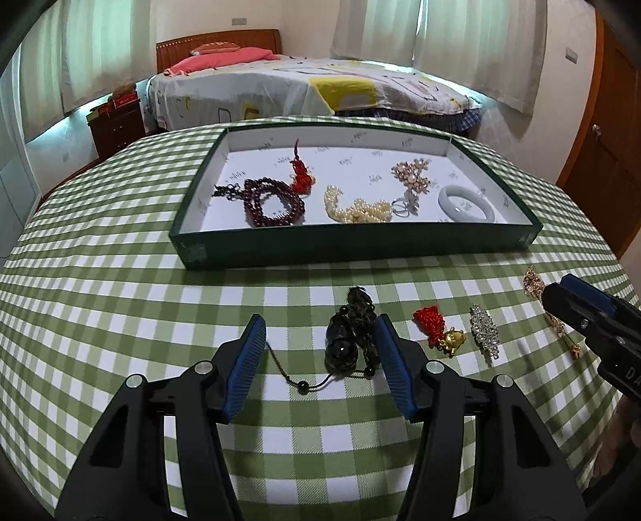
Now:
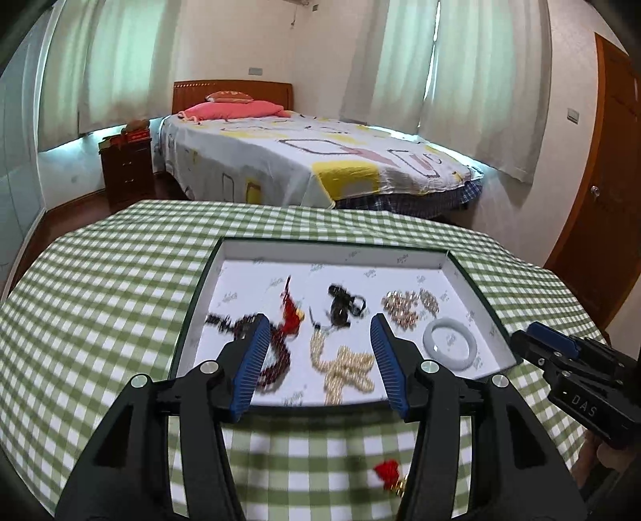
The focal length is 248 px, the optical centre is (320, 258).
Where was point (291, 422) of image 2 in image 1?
[311, 268]
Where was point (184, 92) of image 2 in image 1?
[167, 52]
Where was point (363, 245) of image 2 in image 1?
[368, 127]
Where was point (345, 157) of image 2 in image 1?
[341, 75]
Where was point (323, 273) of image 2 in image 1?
[329, 152]
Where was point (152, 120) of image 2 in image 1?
[138, 83]
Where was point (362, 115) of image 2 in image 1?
[354, 51]
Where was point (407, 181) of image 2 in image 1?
[404, 99]
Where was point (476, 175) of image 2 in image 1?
[474, 104]
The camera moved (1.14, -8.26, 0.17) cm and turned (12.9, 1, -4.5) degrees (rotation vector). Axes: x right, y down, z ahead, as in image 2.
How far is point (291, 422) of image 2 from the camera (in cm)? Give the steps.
Match in image 1: (311, 268)
Lens distortion: too large to triangulate
Estimated depth ≈ 15.9 cm
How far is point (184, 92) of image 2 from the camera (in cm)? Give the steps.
Match in image 1: (167, 52)
Lens distortion: too large to triangulate
Estimated depth ≈ 159.1 cm
